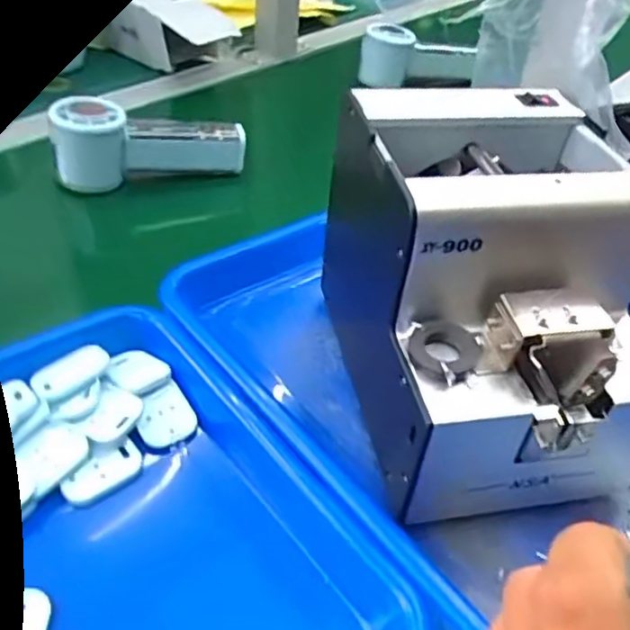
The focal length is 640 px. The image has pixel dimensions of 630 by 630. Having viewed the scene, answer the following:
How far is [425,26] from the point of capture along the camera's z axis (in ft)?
3.482

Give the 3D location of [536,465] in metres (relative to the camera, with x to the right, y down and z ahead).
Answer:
(0.100, 0.068, 0.288)

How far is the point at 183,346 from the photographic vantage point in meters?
0.365

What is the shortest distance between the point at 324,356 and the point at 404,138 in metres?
0.138

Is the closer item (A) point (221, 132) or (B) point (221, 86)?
(A) point (221, 132)

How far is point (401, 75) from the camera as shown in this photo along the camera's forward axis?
750 millimetres

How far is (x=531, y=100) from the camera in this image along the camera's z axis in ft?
1.090

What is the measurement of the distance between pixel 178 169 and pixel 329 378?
0.270 meters

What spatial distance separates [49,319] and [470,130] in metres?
0.559

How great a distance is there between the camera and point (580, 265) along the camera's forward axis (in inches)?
11.37

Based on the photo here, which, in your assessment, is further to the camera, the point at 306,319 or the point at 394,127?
the point at 306,319

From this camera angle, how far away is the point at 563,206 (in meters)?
0.267

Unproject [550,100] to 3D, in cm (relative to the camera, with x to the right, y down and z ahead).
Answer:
(12.4, -11.3, 33.5)

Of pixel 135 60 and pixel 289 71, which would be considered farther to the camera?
pixel 289 71

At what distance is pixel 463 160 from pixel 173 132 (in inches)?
11.28

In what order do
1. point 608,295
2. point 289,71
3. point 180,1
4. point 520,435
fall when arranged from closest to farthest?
point 520,435
point 608,295
point 180,1
point 289,71

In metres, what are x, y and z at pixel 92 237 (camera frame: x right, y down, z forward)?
(-0.202, -0.071, 0.578)

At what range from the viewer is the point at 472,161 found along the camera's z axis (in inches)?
13.39

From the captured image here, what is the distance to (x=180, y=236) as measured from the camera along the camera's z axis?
0.598m

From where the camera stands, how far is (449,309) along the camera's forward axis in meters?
0.288

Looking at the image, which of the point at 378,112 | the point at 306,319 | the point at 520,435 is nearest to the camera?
the point at 520,435

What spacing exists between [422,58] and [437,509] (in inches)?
23.12

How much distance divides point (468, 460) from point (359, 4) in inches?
35.75
